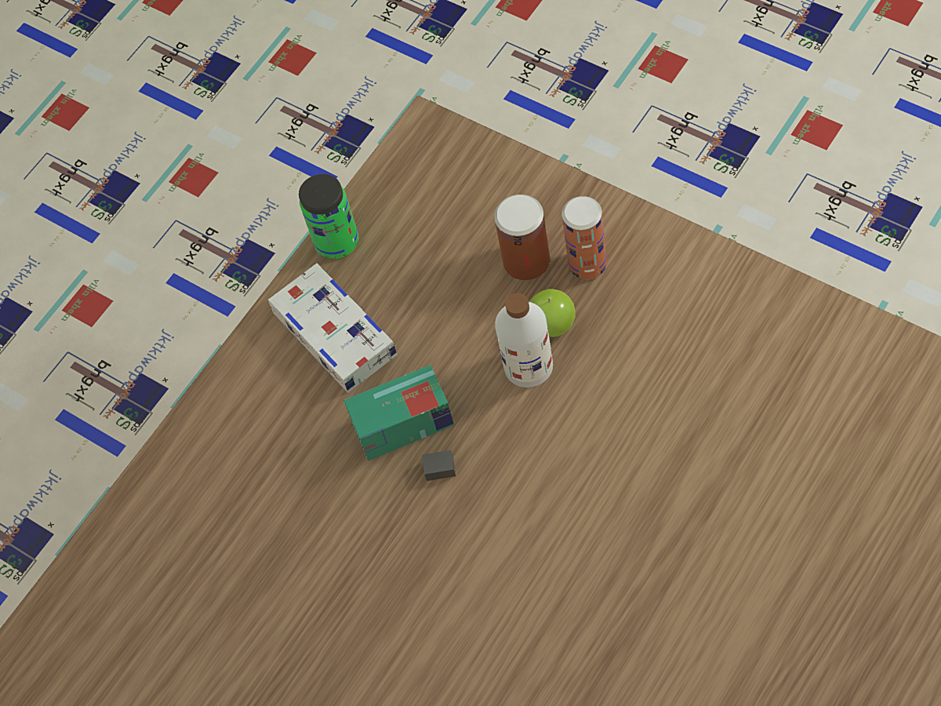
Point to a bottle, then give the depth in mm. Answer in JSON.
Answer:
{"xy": [524, 342], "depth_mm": 2283}

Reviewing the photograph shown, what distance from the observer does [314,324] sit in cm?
242.7

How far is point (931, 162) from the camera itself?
3.225m

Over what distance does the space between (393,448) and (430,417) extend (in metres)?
0.071

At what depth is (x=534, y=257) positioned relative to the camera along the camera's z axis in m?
2.418

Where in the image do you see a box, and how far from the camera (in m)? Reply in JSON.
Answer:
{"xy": [399, 412], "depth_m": 2.314}

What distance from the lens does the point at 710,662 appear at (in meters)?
2.169

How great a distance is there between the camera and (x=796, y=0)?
344.3cm

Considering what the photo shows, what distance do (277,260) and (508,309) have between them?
3.659ft

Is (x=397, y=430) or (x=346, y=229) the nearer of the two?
(x=397, y=430)

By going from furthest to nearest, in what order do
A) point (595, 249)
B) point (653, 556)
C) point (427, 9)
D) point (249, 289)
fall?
1. point (427, 9)
2. point (249, 289)
3. point (595, 249)
4. point (653, 556)

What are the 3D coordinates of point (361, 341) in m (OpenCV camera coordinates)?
(-0.148, -0.015, 2.405)

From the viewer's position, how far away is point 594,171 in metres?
3.302

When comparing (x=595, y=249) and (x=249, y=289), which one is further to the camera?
(x=249, y=289)

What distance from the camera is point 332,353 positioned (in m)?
2.402

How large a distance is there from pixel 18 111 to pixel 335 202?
1.358 metres

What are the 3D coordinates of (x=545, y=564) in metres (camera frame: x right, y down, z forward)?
(0.095, 0.268, 2.257)

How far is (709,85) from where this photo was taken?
3.367m

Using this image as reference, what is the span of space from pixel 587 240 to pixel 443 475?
14.43 inches
